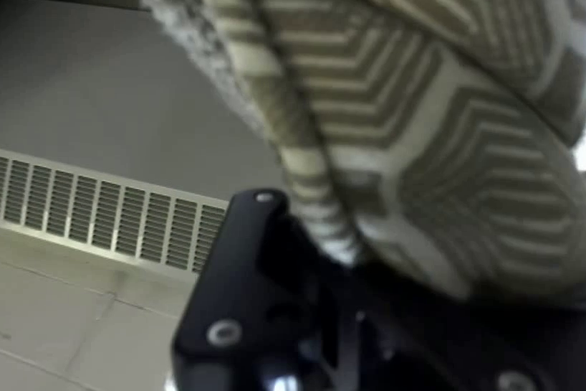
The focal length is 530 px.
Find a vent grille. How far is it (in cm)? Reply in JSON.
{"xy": [139, 222], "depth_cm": 92.9}
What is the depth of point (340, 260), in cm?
9.4
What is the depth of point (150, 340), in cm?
92.5
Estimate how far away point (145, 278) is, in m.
0.99
